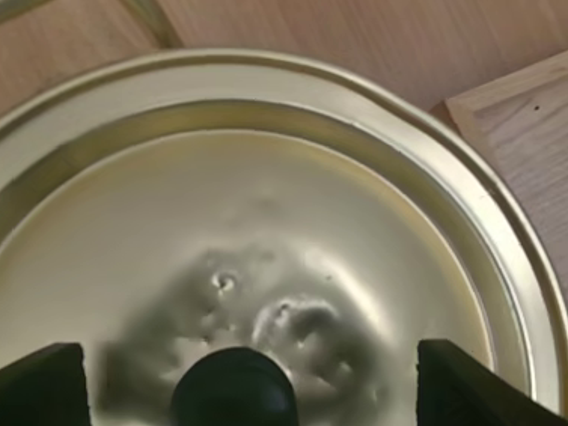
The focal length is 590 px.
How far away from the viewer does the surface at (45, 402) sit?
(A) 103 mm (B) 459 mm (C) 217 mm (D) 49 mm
(A) 103 mm

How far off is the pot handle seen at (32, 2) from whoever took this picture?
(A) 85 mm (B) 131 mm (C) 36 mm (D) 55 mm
(B) 131 mm

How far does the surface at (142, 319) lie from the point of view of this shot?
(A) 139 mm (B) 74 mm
(A) 139 mm

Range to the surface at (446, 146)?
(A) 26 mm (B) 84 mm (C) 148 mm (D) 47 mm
(C) 148 mm

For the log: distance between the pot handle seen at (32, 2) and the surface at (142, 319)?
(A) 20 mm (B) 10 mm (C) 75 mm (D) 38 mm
(C) 75 mm

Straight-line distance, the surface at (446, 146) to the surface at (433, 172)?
7 mm

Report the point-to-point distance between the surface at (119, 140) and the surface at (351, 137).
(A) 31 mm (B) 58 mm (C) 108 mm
(B) 58 mm

